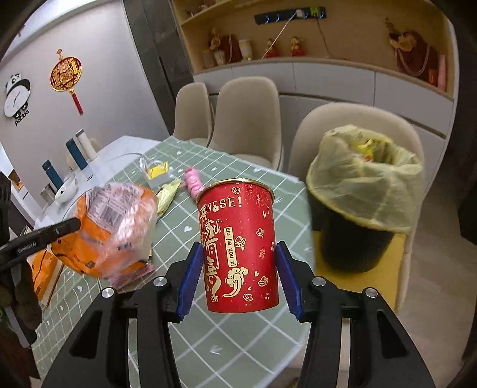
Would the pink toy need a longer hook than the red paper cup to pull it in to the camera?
Yes.
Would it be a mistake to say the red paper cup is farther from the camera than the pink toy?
Yes.
